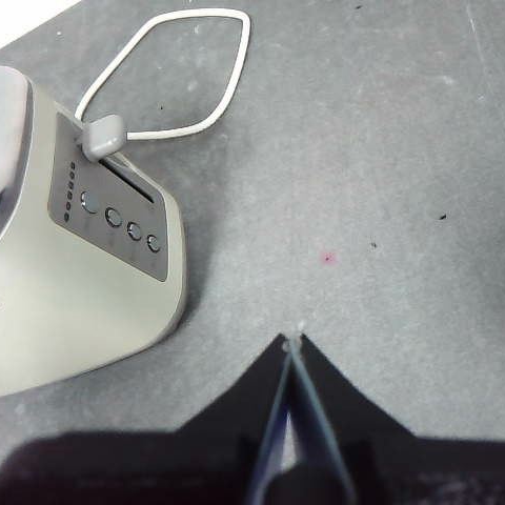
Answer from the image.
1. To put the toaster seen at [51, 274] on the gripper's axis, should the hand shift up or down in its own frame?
Shift down.
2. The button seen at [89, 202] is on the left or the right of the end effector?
Going by the photo, left.
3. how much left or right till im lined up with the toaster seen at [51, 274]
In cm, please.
14.0 centimeters left or so.
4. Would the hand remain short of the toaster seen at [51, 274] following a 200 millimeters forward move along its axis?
no
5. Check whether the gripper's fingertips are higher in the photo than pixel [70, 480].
Yes.
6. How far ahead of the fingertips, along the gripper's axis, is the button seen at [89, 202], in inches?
Around 6.7 inches to go.
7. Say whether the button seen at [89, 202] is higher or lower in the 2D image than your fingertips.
The button seen at [89, 202] is higher in the 2D image.
